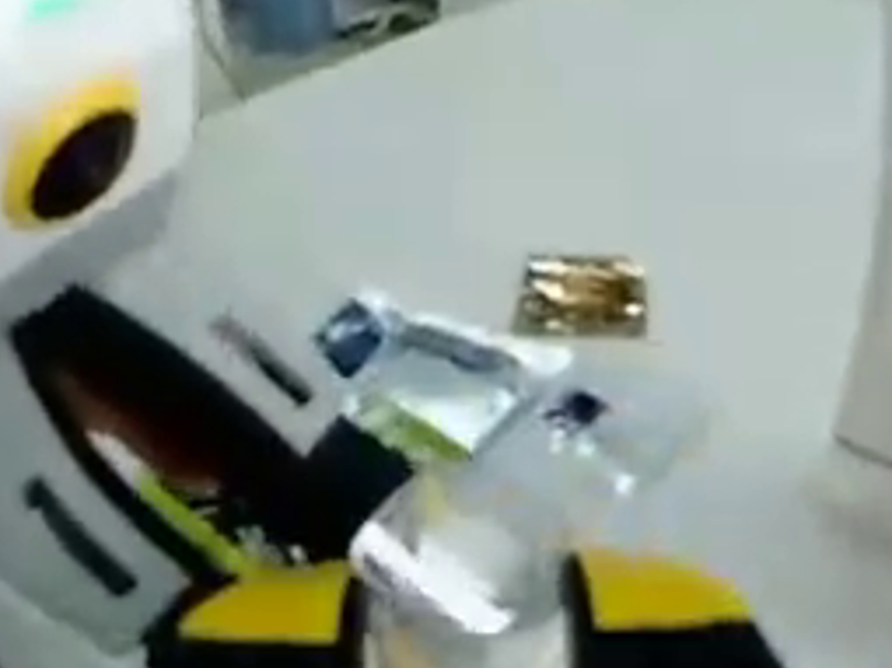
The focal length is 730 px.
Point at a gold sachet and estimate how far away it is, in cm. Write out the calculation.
Position in the image: (582, 295)
Edges: (519, 295), (648, 295)
Size in pixels = 648 − 519 = 129 px
Physical size ≈ 6.5 cm
Depth = focal length × physical size / size in pixels = 730 × 6.5 / 129 = 36.8 cm
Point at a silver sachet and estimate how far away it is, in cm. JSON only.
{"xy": [435, 368], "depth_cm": 32.3}
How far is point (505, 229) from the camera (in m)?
0.426
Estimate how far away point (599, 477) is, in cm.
25.8
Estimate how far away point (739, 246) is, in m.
0.382
